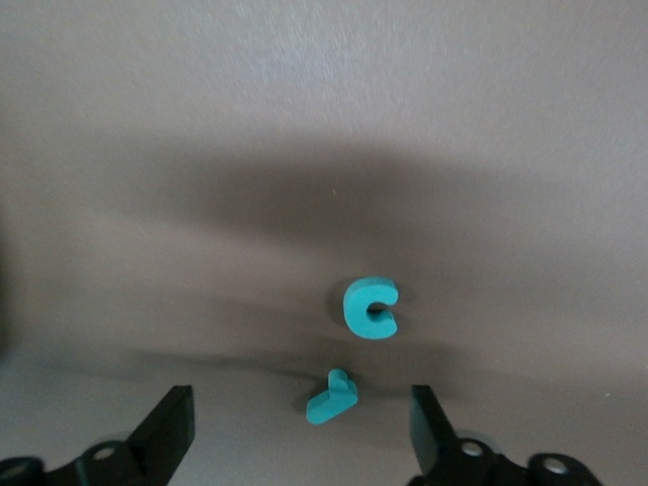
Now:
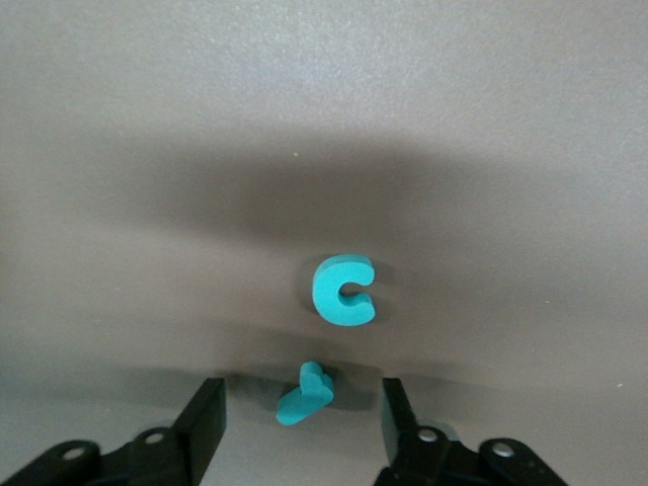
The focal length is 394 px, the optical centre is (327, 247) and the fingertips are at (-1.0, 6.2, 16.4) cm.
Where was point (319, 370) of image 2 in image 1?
[345, 376]
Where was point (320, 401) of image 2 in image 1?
[346, 403]
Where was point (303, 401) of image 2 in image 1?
[330, 403]
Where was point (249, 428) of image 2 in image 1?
[278, 422]
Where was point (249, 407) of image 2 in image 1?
[279, 402]
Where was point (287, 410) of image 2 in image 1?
[315, 411]
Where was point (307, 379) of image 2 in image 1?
[334, 384]
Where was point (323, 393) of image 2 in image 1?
[349, 396]
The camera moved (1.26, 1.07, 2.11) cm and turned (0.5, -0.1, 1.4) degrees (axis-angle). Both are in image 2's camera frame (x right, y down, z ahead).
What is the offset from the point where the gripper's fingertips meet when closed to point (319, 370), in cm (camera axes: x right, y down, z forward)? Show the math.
Same point in image 1: (345, 376)
Lens distortion: small
With the camera's turn undone = (345, 376) rotated by (-0.5, 0.1, -1.4) degrees = (349, 379)
Parallax in x = 349 - 319 = 30 px
Pixels from centre = 349 - 327 = 22 px
Depth = (focal length * move right - pixels from centre * move ahead) / parallax = (394 * 1.26 - 22 * 2.11) / 30 = (496.44 - 46.42) / 30 = 450.02 / 30 = 15.0 cm
Right of the camera = (x - centre x) * depth / focal length = (319 - 327) * 15.0 / 394 = -0.3 cm
Down from the camera = (y - centre y) * depth / focal length = (370 - 247) * 15.0 / 394 = 4.7 cm
Offset = (right, down, depth) - fingertips = (-0.3, 4.7, 15.0) - (-1.0, 6.2, 16.4) = (0.7, -1.5, -1.4) cm
Would the fingertips close on that exact spot? maybe
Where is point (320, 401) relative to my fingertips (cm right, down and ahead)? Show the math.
Same point in image 1: (346, 403)
Lens distortion: small
With the camera's turn undone = (346, 403) rotated by (-0.5, 0.1, -1.4) degrees = (351, 406)
Parallax in x = 351 - 320 = 31 px
Pixels from centre = 351 - 327 = 24 px
Depth = (focal length * move right - pixels from centre * move ahead) / parallax = (394 * 1.26 - 24 * 2.11) / 31 = (496.44 - 50.64) / 31 = 445.8 / 31 = 14.4 cm
Right of the camera = (x - centre x) * depth / focal length = (320 - 327) * 14.4 / 394 = -0.3 cm
Down from the camera = (y - centre y) * depth / focal length = (401 - 247) * 14.4 / 394 = 5.6 cm
Offset = (right, down, depth) - fingertips = (-0.3, 5.6, 14.4) - (-1.0, 6.2, 16.4) = (0.7, -0.6, -2.0) cm
Would the fingertips close on that exact spot? yes
